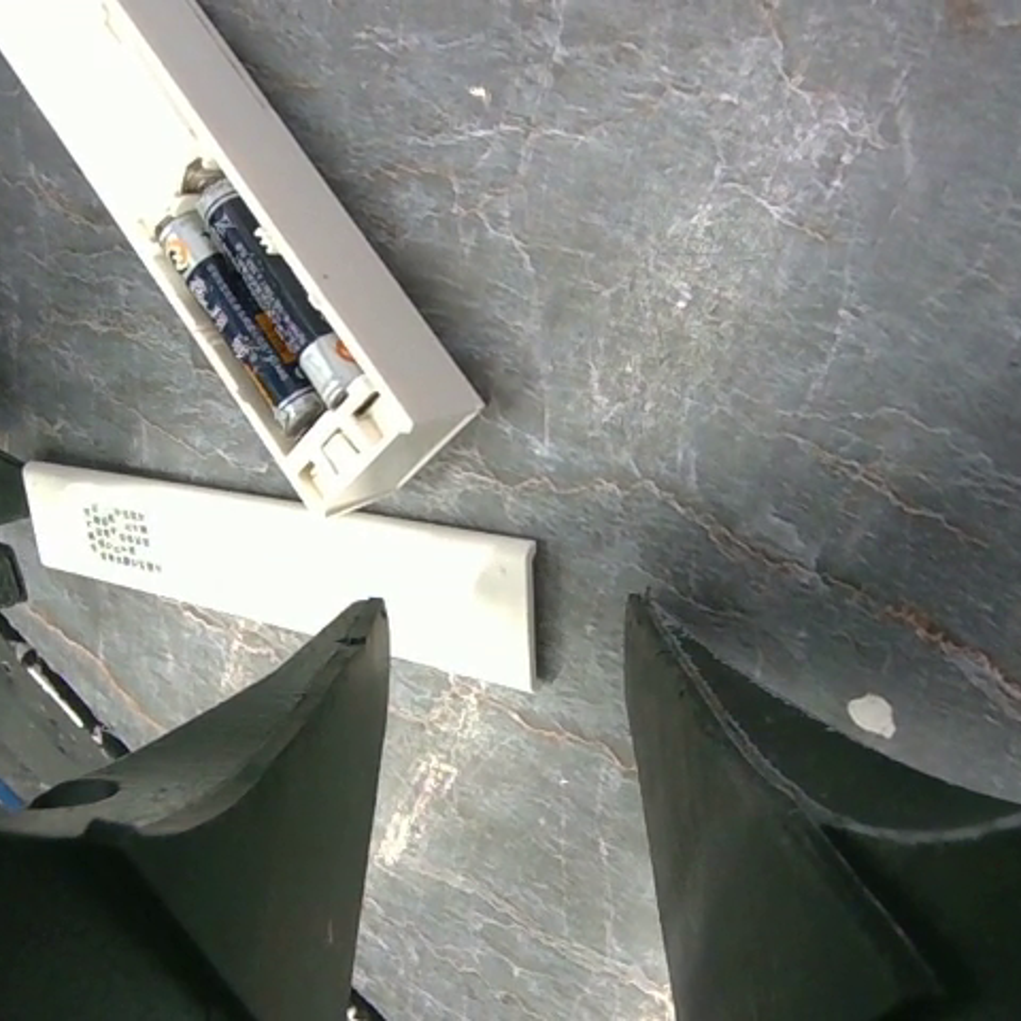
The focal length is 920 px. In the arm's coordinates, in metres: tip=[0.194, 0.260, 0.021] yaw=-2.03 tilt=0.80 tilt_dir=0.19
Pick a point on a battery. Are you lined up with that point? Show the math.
Battery: pixel (271, 281)
Going straight down, the gripper lands at: (552, 590)
Offset right in the image: about -0.039 m
Offset up in the image: about 0.053 m
Image right, in the arm's axes = (cos(yaw), sin(yaw)) = (cos(-2.03), sin(-2.03)) = (-0.443, -0.896)
Image up, in the arm's axes = (-sin(yaw), cos(yaw)) = (0.896, -0.443)
Move = offset right * image right + offset up * image up = -0.039 * (-0.443, -0.896) + 0.053 * (0.896, -0.443) = (0.065, 0.011) m
Goal = tip + move = (0.194, 0.260) + (0.065, 0.011) = (0.259, 0.271) m
Distance to move = sqrt(0.065^2 + 0.011^2) = 0.066 m
Lined up (within 0.02 m)? 0.066 >= 0.02, so no
